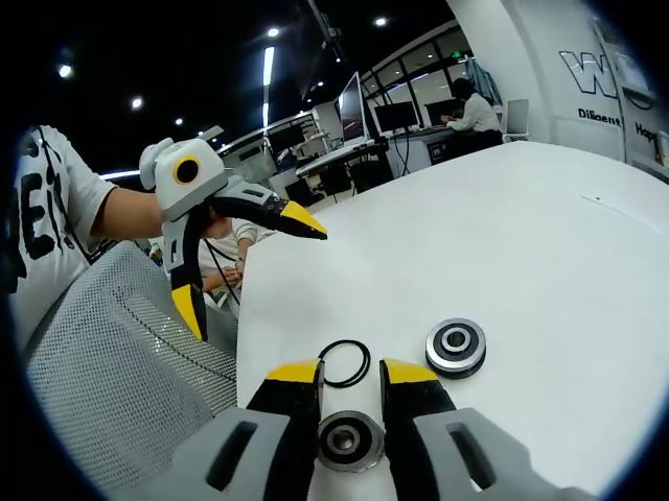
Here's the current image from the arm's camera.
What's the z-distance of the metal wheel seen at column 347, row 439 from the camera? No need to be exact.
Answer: Approx. 9 centimeters
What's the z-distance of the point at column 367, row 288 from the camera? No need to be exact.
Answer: Approx. 24 centimeters
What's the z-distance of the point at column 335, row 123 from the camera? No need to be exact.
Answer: Approx. 470 centimeters
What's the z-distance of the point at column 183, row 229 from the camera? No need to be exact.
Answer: Approx. 17 centimeters
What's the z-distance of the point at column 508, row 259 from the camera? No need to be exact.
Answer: Approx. 19 centimeters
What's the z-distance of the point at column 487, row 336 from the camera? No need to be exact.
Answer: Approx. 13 centimeters
